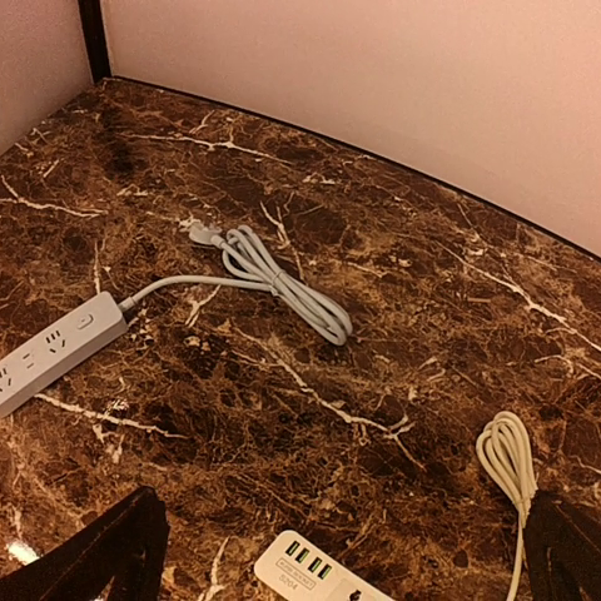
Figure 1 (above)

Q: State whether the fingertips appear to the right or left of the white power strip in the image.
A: right
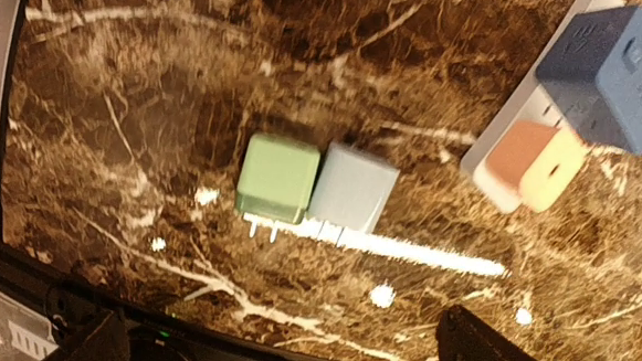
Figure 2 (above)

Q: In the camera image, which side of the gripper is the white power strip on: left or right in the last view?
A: right
